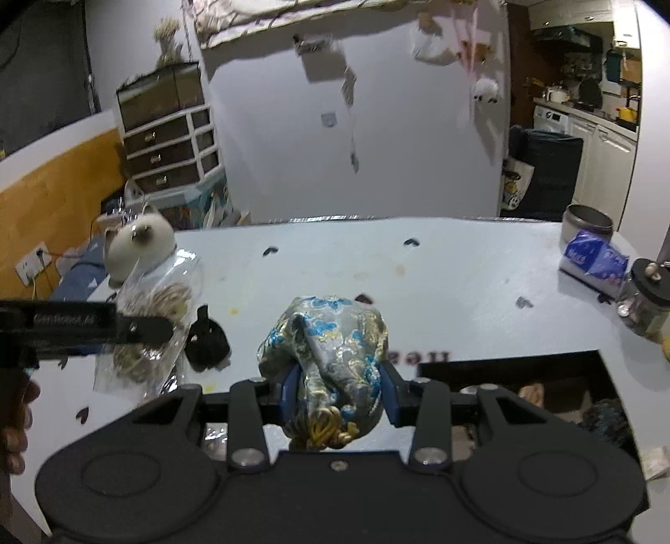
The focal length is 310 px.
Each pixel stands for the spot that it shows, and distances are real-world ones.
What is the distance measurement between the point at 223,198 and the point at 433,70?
3.178 ft

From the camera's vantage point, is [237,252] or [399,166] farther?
[399,166]

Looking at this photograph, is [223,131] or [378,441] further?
[223,131]

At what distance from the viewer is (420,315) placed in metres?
0.40

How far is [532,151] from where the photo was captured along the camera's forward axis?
0.99m

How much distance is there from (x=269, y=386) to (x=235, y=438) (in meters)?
0.04

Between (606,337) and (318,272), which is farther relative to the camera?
(318,272)

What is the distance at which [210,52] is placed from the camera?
0.86 meters

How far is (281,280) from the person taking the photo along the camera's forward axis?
487 mm

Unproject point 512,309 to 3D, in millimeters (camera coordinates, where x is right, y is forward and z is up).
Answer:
(235, 380, -27)

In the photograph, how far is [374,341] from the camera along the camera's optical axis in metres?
0.14

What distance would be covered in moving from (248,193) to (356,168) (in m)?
0.47

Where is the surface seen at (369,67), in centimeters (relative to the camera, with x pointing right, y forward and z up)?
(10.0, 87.8, 77.4)

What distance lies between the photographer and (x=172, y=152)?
36.83 inches

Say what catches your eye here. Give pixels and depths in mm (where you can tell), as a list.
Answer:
- black box [548,383]: 256 mm
- jar [647,301]

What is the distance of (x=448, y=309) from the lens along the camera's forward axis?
39.8 cm

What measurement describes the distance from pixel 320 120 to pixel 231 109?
368mm

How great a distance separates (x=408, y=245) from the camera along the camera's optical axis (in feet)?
1.73
